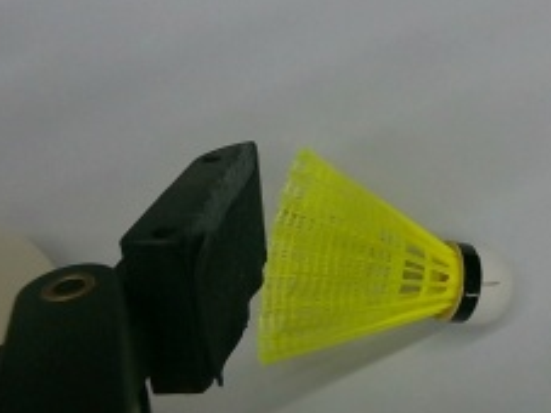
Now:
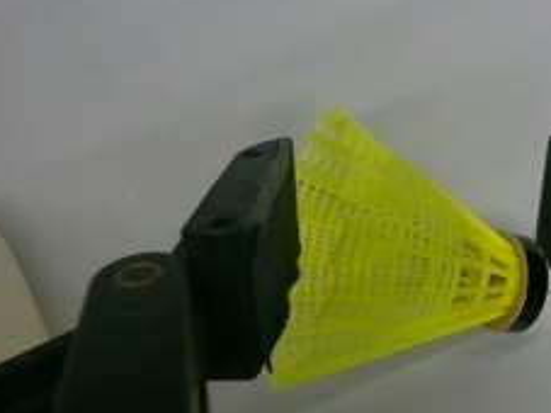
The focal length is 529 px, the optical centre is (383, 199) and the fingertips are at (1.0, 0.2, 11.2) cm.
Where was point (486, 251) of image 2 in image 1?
[430, 251]
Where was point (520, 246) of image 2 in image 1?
[458, 249]
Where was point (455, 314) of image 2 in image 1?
[408, 303]
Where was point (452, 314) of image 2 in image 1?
[406, 303]
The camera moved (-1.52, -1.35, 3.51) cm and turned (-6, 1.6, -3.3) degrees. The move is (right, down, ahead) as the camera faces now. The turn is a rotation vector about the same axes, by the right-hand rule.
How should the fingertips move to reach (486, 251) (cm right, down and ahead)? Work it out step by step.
Same point in image 1: (430, 251)
Lens distortion: small
Without the rotation = (430, 251) rotated by (6, -1.6, 3.3) degrees = (413, 198)
Disparity in x = 413 - 486 = -73 px
Pixels from centre = 413 - 383 = 30 px
Depth = (focal length * move right - pixels from centre * move ahead) / disparity = (529 * (-1.52) - 30 * 3.51) / (-73) = (-804.08 - 105.3) / (-73) = -909.38 / (-73) = 12.5 cm
Right of the camera = (x - centre x) * depth / focal length = (486 - 383) * 12.5 / 529 = 2.4 cm
Down from the camera = (y - centre y) * depth / focal length = (251 - 199) * 12.5 / 529 = 1.2 cm
Offset = (right, down, depth) - fingertips = (2.4, 1.2, 12.5) - (1.0, 0.2, 11.2) = (1.4, 1.0, 1.3) cm
Between the fingers? maybe
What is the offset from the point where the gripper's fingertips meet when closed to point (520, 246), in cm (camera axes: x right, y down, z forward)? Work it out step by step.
Same point in image 1: (458, 249)
Lens distortion: small
Without the rotation = (458, 249) rotated by (6, -1.6, 3.3) degrees = (441, 197)
Disparity in x = 441 - 520 = -79 px
Pixels from centre = 441 - 383 = 58 px
Depth = (focal length * move right - pixels from centre * move ahead) / disparity = (529 * (-1.52) - 58 * 3.51) / (-79) = (-804.08 - 203.58) / (-79) = -1007.66 / (-79) = 12.8 cm
Right of the camera = (x - centre x) * depth / focal length = (520 - 383) * 12.8 / 529 = 3.3 cm
Down from the camera = (y - centre y) * depth / focal length = (246 - 199) * 12.8 / 529 = 1.1 cm
Offset = (right, down, depth) - fingertips = (3.3, 1.1, 12.8) - (1.0, 0.2, 11.2) = (2.3, 0.9, 1.6) cm
Between the fingers? maybe
